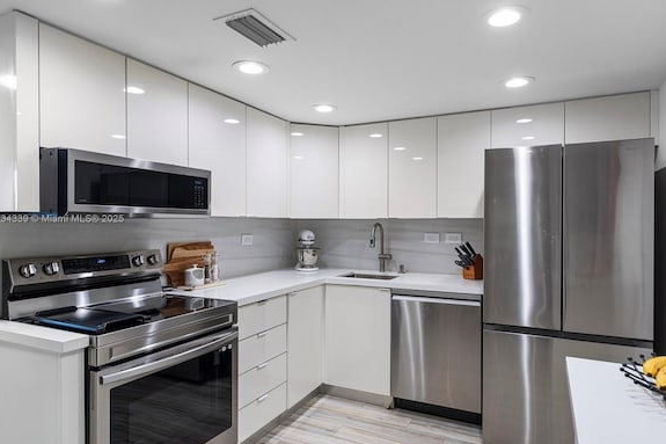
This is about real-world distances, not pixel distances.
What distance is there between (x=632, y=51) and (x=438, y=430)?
2534 millimetres

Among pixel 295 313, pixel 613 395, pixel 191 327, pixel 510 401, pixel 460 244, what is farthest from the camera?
pixel 460 244

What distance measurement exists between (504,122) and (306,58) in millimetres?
1642

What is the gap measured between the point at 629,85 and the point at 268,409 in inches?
120

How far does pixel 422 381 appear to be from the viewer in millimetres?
2833

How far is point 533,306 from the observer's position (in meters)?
2.34

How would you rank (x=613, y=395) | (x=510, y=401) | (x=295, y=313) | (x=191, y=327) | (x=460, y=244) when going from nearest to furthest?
(x=613, y=395) < (x=191, y=327) < (x=510, y=401) < (x=295, y=313) < (x=460, y=244)

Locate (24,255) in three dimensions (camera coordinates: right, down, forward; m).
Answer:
(-1.47, 0.16, 1.94)

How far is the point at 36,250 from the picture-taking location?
199cm

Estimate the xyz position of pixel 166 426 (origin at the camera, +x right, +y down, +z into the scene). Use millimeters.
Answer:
(-765, 936, 1855)

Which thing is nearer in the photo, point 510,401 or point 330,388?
point 510,401

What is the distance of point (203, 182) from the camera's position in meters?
2.40

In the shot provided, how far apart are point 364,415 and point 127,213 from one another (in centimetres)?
213

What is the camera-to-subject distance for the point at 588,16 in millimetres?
1603

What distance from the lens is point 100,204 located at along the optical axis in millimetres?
1813

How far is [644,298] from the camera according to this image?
210 centimetres

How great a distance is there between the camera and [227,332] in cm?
220

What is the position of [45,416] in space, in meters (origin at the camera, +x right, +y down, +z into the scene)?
(-1.11, 0.75, 1.58)

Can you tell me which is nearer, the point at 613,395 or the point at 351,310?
the point at 613,395

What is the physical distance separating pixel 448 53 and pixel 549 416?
7.01ft

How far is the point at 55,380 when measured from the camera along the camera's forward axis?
61.2 inches

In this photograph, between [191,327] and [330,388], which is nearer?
[191,327]

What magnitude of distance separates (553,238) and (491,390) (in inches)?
40.3
